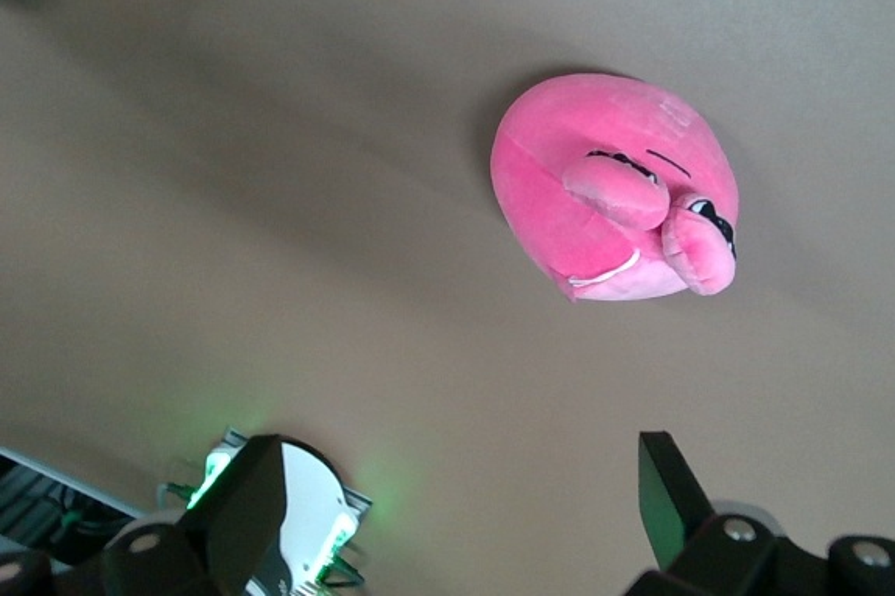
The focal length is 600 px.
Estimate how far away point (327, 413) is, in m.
0.649
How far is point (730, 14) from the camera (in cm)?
44.5
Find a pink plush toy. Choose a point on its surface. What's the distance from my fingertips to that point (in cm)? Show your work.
Where the fingertips would meet: pixel (462, 444), depth ~ 16.4 cm
Pink plush toy: pixel (614, 182), depth ~ 32.0 cm
Forward = object depth - fingertip depth = 32.0 - 16.4 = 15.6 cm
Right of the fingertips ~ 7.0 cm
Down from the fingertips ~ -8.2 cm
Distance = sqrt(forward**2 + right**2 + down**2) = sqrt(15.6**2 + 7.0**2 + (-8.2)**2) = 19.0 cm
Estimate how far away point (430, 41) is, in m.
0.485
